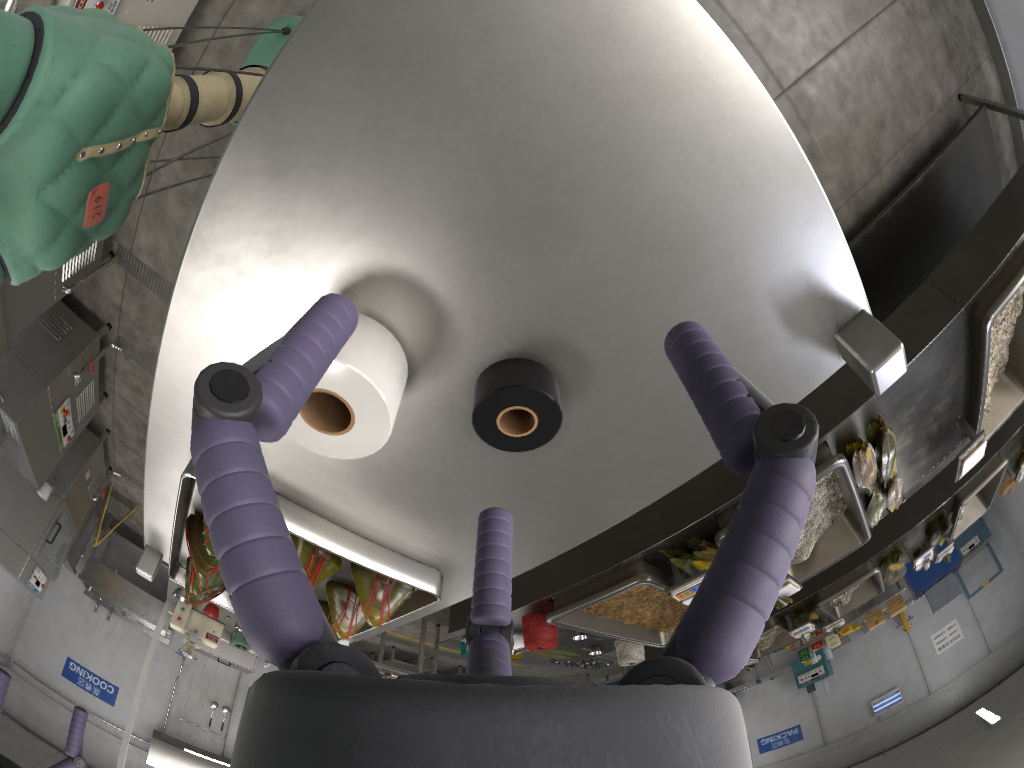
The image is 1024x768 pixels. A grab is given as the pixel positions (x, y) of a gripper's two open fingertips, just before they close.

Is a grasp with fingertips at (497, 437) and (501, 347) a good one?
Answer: Yes

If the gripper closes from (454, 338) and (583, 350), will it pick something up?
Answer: No

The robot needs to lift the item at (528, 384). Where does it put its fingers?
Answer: [[458, 399], [573, 395]]

